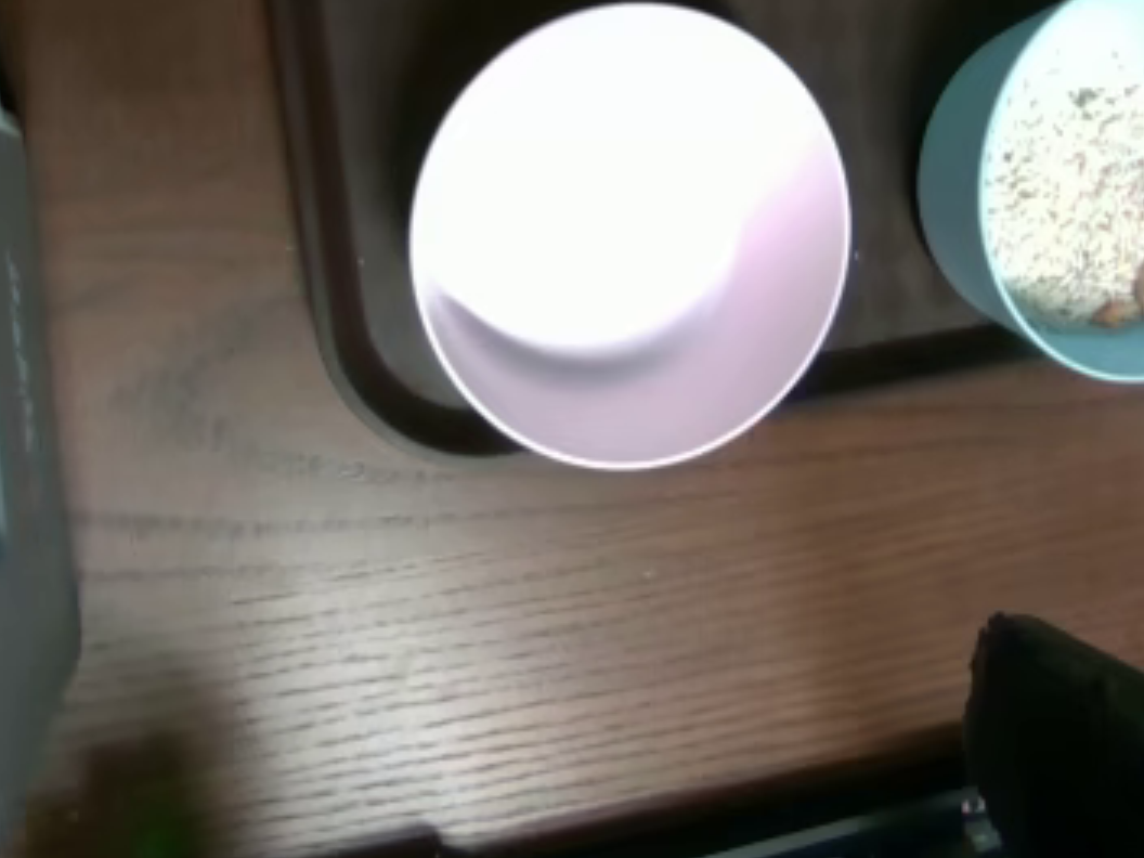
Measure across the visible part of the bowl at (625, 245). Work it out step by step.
Physical size ≈ 12.0 cm
Edges: (630, 4), (630, 466)
Size in the image = 466 - 4 = 462 px
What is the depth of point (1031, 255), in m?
0.33
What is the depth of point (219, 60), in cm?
29.0
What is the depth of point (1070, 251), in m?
0.33
